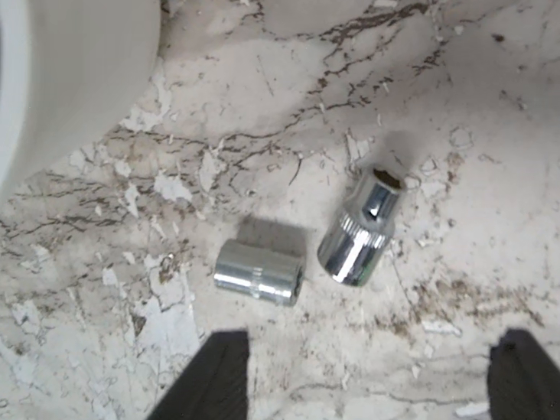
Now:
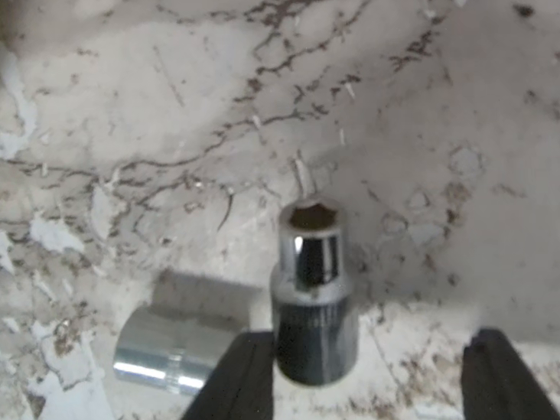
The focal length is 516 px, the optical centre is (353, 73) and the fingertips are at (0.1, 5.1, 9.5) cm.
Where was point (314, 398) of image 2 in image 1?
[349, 317]
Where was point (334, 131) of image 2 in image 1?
[374, 115]
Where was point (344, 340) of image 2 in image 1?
[376, 270]
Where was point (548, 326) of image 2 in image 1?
[516, 258]
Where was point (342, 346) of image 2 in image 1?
[375, 275]
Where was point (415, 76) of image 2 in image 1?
[429, 78]
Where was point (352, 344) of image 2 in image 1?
[380, 273]
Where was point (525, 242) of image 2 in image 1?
[500, 195]
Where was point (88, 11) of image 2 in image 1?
[215, 31]
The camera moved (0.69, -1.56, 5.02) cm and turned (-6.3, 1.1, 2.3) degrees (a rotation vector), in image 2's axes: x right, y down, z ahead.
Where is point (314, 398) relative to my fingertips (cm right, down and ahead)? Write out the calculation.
In image 1: (349, 317)
Lens distortion: small
Corrected for the turn = (349, 317) rotated by (6.3, -1.1, -2.3) degrees = (348, 251)
Disparity in y = 251 - 398 = -147 px
Pixels from centre = 251 - 73 = 178 px
Depth = (focal length * move down - pixels from centre * move ahead) / disparity = (516 * (-1.56) - 178 * 5.02) / (-147) = (-804.96 - 893.56) / (-147) = -1698.52 / (-147) = 11.6 cm
Right of the camera ≈ -0.9 cm
Down from the camera ≈ 6.8 cm
Offset = (right, down, depth) - fingertips = (-0.9, 6.8, 11.6) - (0.1, 5.1, 9.5) = (-1.0, 1.7, 2.1) cm
If I closed now, would that point be between the fingertips? no
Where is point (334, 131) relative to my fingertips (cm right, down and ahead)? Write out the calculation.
In image 1: (374, 115)
Lens distortion: small
Corrected for the turn = (374, 115) rotated by (6.3, -1.1, -2.3) degrees = (365, 57)
Disparity in y = 57 - 131 = -74 px
Pixels from centre = 57 - 73 = -16 px
Depth = (focal length * move down - pixels from centre * move ahead) / disparity = (516 * (-1.56) - (-16) * 5.02) / (-74) = (-804.96 - (-80.32)) / (-74) = -724.64 / (-74) = 9.8 cm
Right of the camera = (x - centre x) * depth / focal length = (334 - 353) * 9.8 / 516 = -0.4 cm
Down from the camera = (y - centre y) * depth / focal length = (131 - 73) * 9.8 / 516 = 1.1 cm
Offset = (right, down, depth) - fingertips = (-0.4, 1.1, 9.8) - (0.1, 5.1, 9.5) = (-0.5, -4.0, 0.3) cm
If I closed now, would that point be between the fingertips? no
